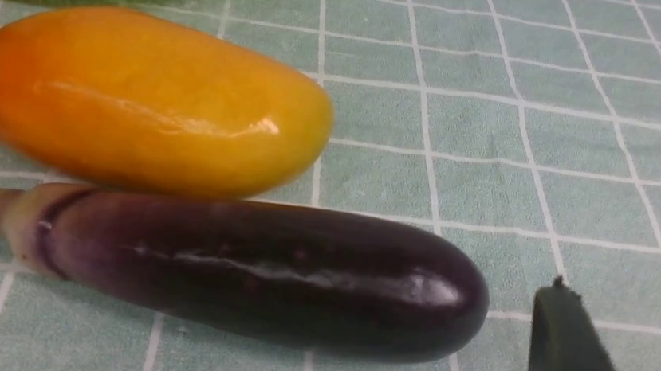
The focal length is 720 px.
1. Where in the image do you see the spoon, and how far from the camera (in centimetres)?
No spoon in this image
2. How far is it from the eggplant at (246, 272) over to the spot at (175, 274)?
2.0 centimeters
